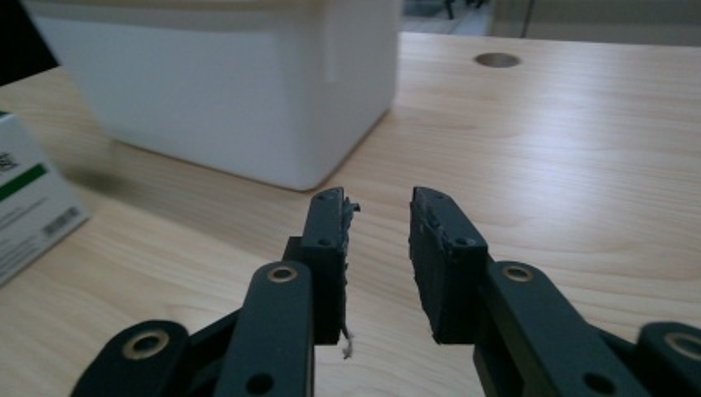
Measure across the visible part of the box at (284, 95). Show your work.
Physical span ≈ 24.4 cm
Edge pixels: (83, 95), (394, 95)
Span in the image = 394 − 83 = 311 px
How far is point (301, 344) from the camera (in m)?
0.053
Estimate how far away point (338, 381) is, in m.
0.142
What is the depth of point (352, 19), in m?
0.208
